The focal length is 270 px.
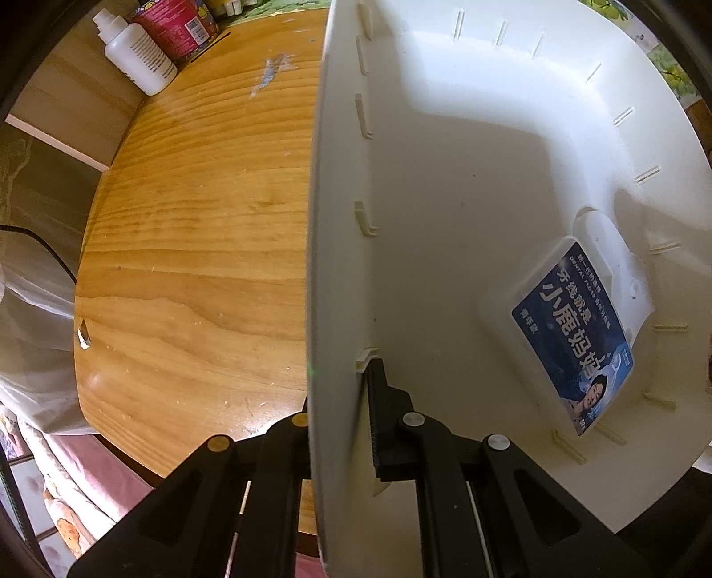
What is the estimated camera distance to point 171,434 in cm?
19.1

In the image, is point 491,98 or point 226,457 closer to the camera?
point 226,457

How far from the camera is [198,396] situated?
0.191m

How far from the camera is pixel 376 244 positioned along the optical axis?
0.187m

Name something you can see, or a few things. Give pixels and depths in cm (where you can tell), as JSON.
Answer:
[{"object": "wooden table", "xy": [200, 249], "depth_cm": 19.8}, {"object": "blue-labelled dental floss box", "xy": [574, 338]}]

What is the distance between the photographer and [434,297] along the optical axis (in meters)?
0.179

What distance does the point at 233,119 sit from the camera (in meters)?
0.206

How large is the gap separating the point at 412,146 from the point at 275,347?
0.188 m

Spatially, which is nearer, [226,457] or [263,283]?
[226,457]

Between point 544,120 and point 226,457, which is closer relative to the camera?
point 226,457

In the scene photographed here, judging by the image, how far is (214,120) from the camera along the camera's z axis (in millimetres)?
209

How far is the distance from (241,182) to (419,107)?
0.167 meters

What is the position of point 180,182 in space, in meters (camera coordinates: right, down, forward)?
(-0.170, -0.111, 0.206)

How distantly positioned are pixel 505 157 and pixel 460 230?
0.287 feet

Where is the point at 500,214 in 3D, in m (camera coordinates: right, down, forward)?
(0.109, -0.063, 0.182)

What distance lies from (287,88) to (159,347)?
273 millimetres

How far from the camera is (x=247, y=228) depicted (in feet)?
0.643

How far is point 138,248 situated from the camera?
205 millimetres
